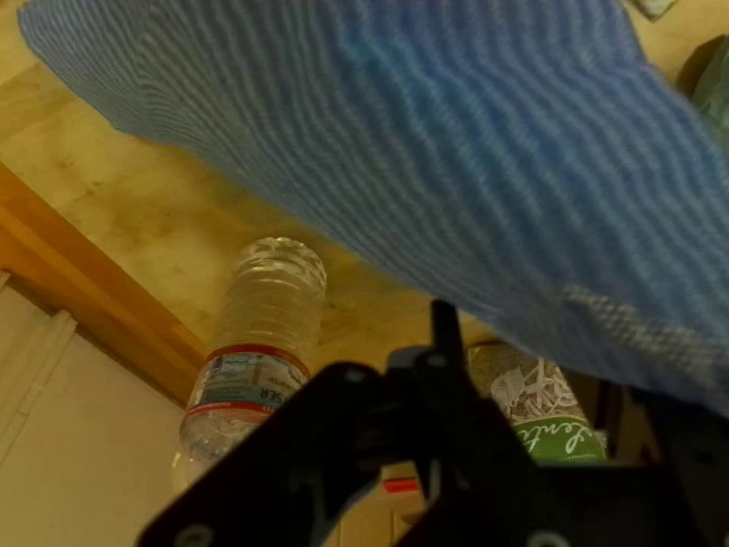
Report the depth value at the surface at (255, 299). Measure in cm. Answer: 32.4 cm
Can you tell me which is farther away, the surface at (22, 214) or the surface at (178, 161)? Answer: the surface at (22, 214)
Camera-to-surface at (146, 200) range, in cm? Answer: 35.5 cm
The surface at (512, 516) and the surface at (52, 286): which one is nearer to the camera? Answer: the surface at (512, 516)
